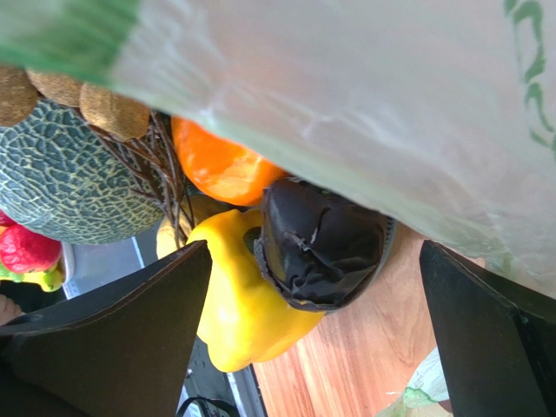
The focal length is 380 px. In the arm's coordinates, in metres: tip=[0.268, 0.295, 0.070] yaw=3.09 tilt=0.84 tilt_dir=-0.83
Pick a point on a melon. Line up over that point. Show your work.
Melon: at (39, 164)
Spot straight below the gripper: (314, 250)
Error right in the image ≈ -0.126 m
Error up in the image ≈ 0.027 m
Image right, in the arm's axes = (cos(yaw), sin(yaw)) = (cos(3.09), sin(3.09)) = (-0.999, 0.052)
Image up, in the arm's axes = (-sin(yaw), cos(yaw)) = (-0.052, -0.999)
Move = error right * image right + error up * image up = -0.126 * (-0.999, 0.052) + 0.027 * (-0.052, -0.999) = (0.124, -0.034) m
Target = tip + move = (0.268, 0.295) + (0.124, -0.034) = (0.392, 0.261) m
Length of the move = sqrt(0.124^2 + (-0.034)^2) = 0.129 m
Lined up to begin with (within 0.02 m)? 0.129 >= 0.02, so no
